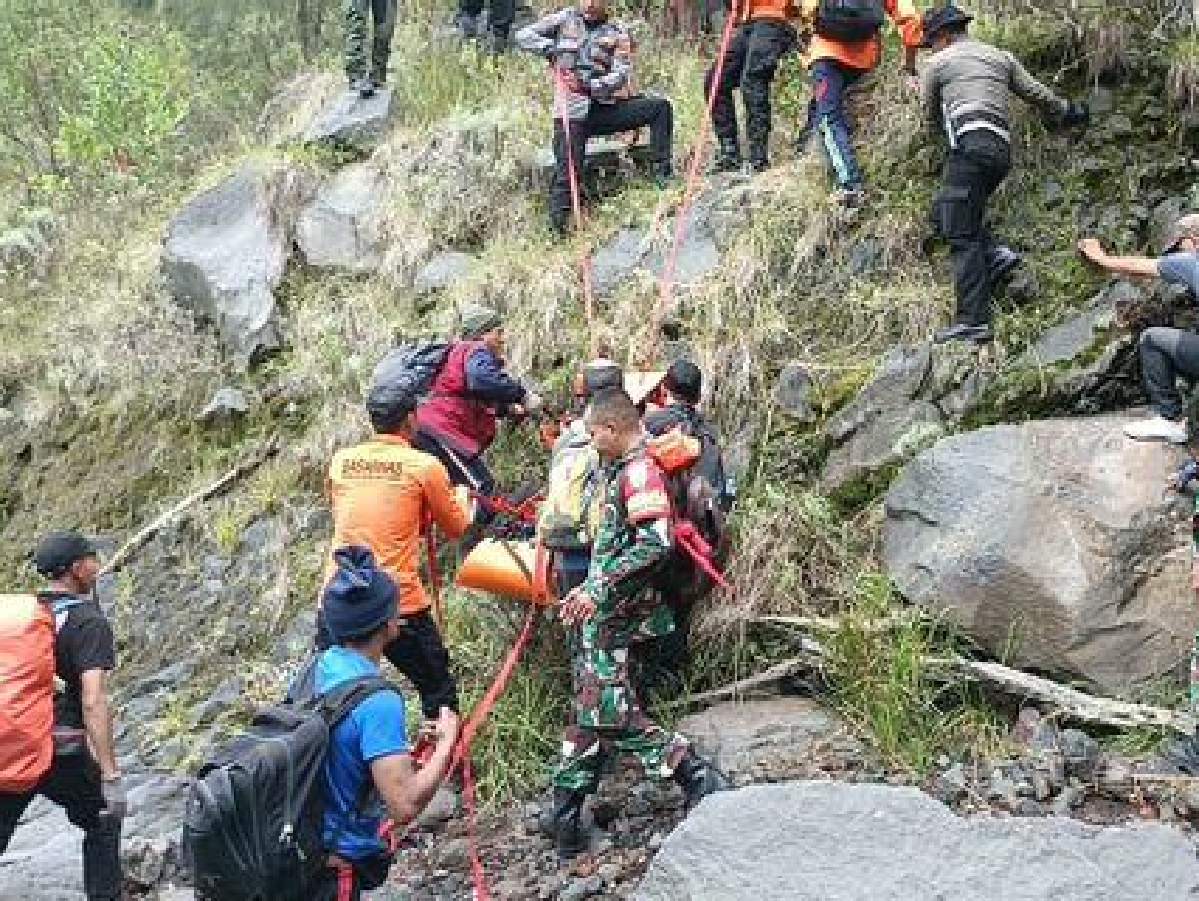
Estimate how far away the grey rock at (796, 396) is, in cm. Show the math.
Edges: (794, 363), (794, 421)
True size ≈ 34.6 cm
Size in the image = 421 − 363 = 58 px
Focal length ≈ 1360 px
Distance = focal length × true size / size in the image = 1360 × 34.6 / 58 = 811.3 cm
